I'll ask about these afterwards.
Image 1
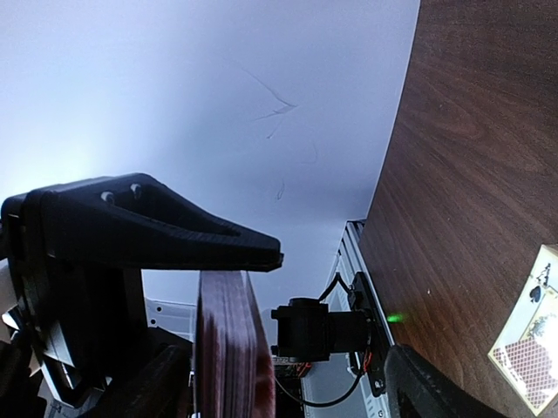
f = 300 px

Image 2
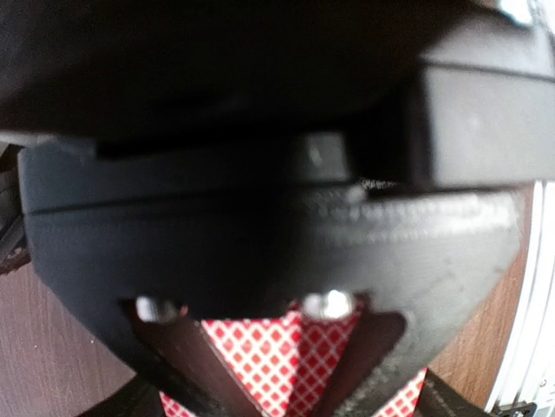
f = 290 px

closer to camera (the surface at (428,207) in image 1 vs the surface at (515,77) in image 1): the surface at (515,77) in image 1
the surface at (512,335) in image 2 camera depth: 20.9 centimeters
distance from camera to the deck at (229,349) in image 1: 5.8 centimeters
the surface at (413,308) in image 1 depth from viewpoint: 31.0 centimeters
